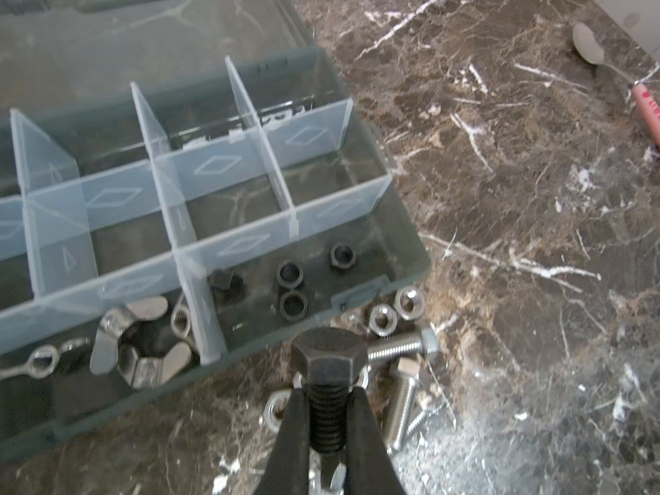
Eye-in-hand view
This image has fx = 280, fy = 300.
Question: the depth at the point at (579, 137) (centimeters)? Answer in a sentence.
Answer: Looking through the camera, the point at (579, 137) is about 29.6cm away.

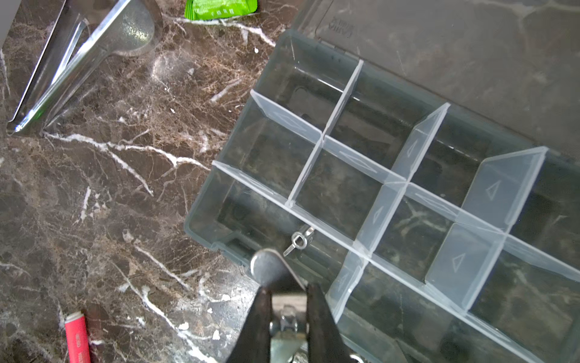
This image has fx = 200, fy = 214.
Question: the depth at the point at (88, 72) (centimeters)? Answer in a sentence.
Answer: Looking through the camera, the point at (88, 72) is about 24.3cm away.

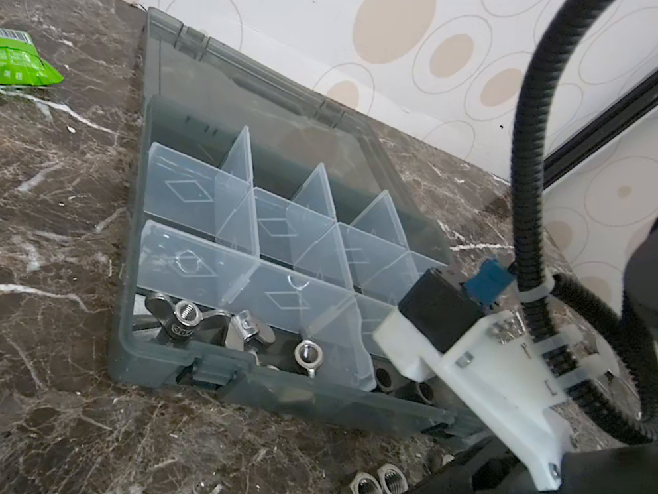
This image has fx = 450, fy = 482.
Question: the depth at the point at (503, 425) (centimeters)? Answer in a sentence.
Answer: Looking through the camera, the point at (503, 425) is about 20.1cm away.

